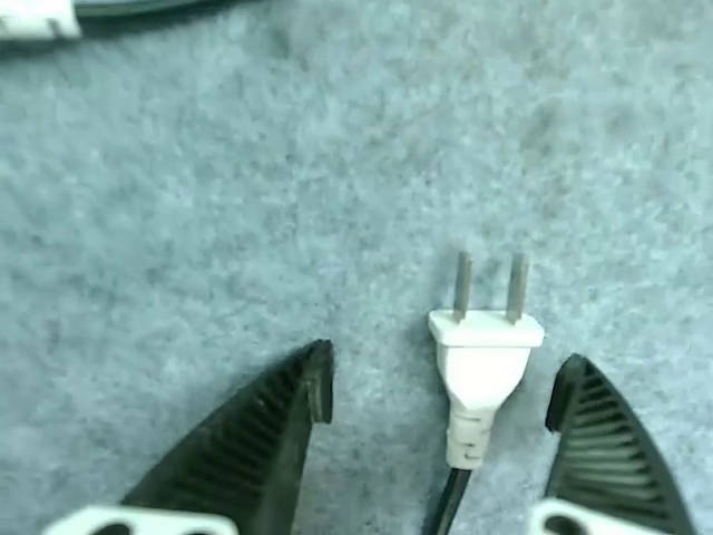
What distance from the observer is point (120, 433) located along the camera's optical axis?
112mm

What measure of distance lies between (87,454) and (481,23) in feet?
0.40

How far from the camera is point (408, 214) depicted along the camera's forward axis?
10.6 cm

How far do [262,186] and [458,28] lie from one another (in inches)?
1.90

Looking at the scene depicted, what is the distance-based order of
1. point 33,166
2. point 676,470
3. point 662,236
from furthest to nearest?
1. point 676,470
2. point 662,236
3. point 33,166

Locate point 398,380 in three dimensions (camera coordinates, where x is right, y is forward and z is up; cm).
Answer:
(0.7, 11.8, -2.6)

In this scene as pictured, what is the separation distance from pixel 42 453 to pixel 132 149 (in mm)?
70

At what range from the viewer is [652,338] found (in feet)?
0.41

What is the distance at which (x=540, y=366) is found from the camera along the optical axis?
122mm

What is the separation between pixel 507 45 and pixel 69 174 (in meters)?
0.09

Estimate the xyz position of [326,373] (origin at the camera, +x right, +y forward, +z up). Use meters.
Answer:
(-0.009, 0.109, -0.023)

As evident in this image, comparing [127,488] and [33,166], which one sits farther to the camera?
[127,488]

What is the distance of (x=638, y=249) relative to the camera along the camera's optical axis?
11.6 cm

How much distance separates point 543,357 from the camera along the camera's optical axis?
122 millimetres

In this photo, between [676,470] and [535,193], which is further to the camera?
[676,470]

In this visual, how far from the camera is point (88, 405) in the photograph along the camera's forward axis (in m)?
0.11

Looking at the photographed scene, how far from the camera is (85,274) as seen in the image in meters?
0.10

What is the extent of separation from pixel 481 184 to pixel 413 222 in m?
0.02

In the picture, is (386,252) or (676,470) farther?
(676,470)

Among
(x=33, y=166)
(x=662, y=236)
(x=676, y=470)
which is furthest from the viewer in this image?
(x=676, y=470)

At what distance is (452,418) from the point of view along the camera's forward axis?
4.54 inches

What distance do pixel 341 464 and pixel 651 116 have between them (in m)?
0.10

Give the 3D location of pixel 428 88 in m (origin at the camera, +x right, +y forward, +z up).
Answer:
(0.011, 0.098, 0.035)
